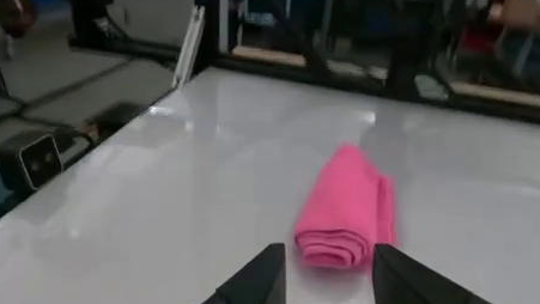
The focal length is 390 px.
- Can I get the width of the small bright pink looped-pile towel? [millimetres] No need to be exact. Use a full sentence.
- To fit around the small bright pink looped-pile towel, the fingers should spread 89 millimetres.
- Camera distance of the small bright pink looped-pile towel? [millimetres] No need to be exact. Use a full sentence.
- By my estimate, the small bright pink looped-pile towel is 318 millimetres from the camera.
